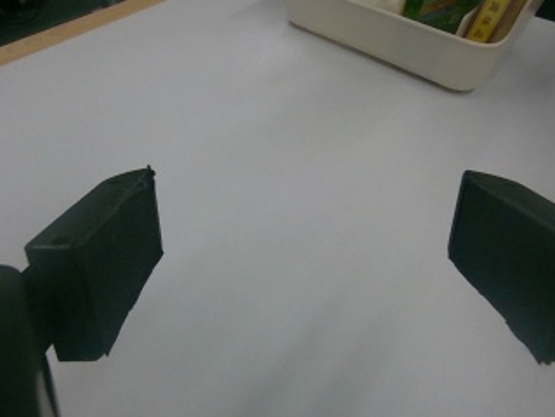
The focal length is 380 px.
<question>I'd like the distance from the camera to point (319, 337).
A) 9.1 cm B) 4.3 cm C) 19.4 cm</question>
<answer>C</answer>
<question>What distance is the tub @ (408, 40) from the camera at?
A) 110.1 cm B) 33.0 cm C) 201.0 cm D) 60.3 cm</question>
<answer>B</answer>
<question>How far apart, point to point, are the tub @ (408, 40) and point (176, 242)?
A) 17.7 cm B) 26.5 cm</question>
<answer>B</answer>
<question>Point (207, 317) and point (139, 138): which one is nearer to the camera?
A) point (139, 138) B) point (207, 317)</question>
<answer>B</answer>
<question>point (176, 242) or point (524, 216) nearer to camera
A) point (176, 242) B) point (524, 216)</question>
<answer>B</answer>
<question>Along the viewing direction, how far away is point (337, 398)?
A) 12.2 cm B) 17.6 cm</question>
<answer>B</answer>
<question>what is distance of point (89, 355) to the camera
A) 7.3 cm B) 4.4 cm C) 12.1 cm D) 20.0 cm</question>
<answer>A</answer>
